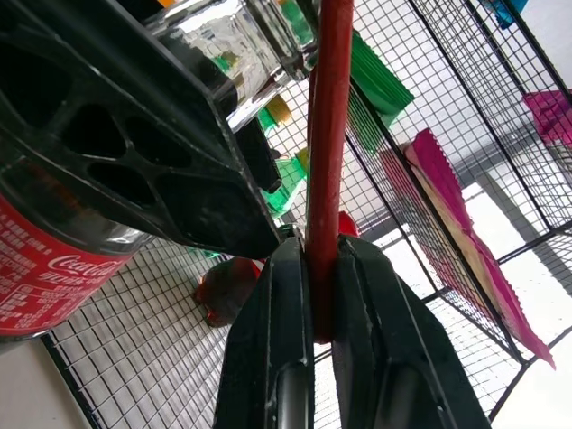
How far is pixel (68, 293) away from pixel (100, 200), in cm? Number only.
4.0
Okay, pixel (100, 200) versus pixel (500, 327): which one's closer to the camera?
pixel (100, 200)
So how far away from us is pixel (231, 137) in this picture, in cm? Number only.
6.5
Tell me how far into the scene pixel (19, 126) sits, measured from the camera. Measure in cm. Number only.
5.7
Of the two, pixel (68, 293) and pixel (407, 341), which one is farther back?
pixel (68, 293)
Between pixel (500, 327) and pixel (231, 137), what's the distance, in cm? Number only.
22.3
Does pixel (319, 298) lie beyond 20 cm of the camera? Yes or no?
No
